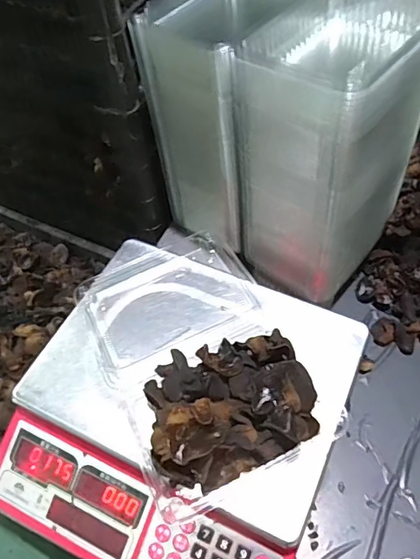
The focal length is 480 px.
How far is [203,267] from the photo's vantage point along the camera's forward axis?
0.536 m

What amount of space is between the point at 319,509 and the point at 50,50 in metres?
0.582

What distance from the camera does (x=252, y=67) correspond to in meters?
0.415

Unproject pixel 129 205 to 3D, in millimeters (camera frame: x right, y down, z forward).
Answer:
(-120, -111, 716)

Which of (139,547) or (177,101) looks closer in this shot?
(139,547)

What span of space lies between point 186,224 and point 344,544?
0.433 meters

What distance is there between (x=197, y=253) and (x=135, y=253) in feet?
0.233

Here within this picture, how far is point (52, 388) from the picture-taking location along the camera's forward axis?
0.470 metres

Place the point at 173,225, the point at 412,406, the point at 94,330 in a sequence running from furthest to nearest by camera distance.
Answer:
the point at 173,225
the point at 412,406
the point at 94,330

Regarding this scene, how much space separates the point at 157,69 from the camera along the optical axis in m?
0.506

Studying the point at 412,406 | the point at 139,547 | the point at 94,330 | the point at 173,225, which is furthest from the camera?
the point at 173,225

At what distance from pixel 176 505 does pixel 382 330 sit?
1.063 feet

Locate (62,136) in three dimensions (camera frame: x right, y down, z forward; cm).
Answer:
(-20.7, -20.1, 67.1)

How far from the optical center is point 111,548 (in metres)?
0.447

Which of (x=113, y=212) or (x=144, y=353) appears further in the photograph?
(x=113, y=212)

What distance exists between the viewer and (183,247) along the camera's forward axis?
553mm

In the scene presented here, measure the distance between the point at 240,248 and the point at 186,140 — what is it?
0.164m

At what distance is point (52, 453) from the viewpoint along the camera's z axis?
474mm

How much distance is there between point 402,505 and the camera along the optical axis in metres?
0.491

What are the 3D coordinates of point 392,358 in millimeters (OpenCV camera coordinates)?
(222, 96, 581)

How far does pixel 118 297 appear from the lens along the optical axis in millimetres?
521

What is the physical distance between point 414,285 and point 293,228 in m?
0.194

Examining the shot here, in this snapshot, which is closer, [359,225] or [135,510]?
[135,510]
